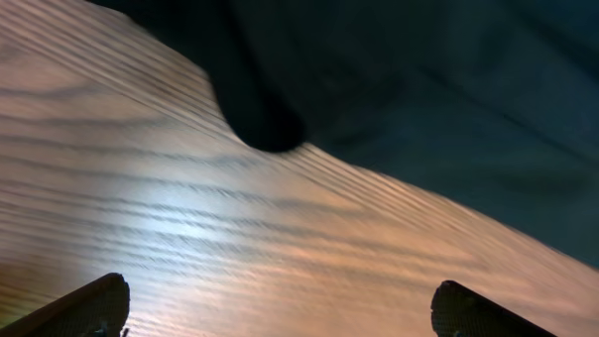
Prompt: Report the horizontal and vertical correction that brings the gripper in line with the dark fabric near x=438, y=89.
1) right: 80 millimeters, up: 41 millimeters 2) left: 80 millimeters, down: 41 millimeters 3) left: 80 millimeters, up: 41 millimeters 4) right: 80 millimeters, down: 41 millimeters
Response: 1)

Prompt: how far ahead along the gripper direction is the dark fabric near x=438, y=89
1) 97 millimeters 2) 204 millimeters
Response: 1)

